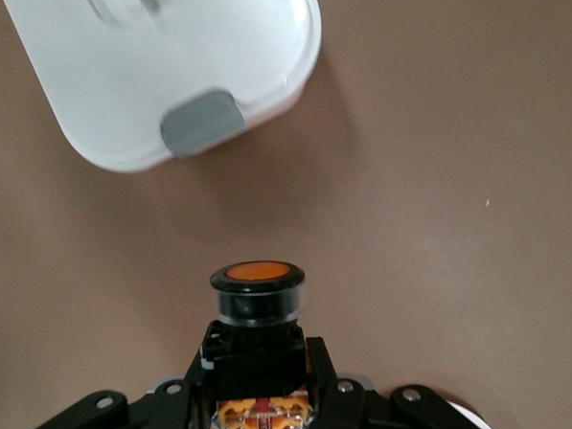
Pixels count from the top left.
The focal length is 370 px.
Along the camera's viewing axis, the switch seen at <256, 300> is 123 millimeters out.
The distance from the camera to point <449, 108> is 413 millimeters.
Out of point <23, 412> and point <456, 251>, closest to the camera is point <456, 251>.
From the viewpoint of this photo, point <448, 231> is 420 millimeters away.
